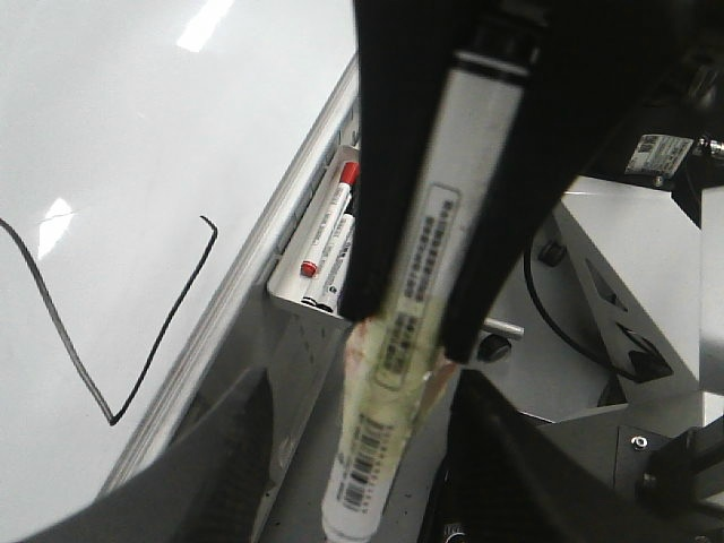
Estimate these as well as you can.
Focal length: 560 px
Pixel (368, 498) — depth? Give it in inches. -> The camera is 5 in from pixel (368, 498).
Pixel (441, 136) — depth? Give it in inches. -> The camera is 4 in from pixel (441, 136).
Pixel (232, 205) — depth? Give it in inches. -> The camera is 14 in from pixel (232, 205).
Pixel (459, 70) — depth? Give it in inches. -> The camera is 4 in from pixel (459, 70).
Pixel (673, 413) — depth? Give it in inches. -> The camera is 20 in from pixel (673, 413).
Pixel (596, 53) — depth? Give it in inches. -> The camera is 4 in from pixel (596, 53).
